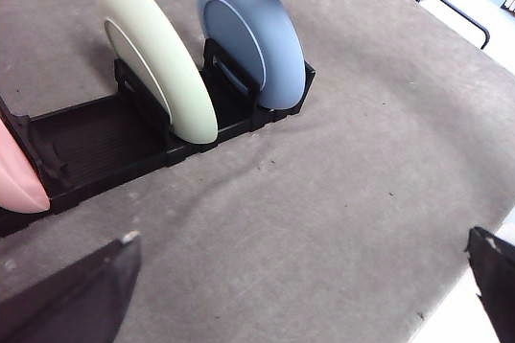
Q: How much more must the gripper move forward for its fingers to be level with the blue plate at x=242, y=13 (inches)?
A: 14.7 in
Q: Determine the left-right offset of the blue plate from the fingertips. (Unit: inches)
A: left 2.7 in
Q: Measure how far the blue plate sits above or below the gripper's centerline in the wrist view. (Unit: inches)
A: up 1.3 in
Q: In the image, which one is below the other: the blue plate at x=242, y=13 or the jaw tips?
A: the jaw tips
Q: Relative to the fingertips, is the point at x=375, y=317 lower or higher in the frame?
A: lower
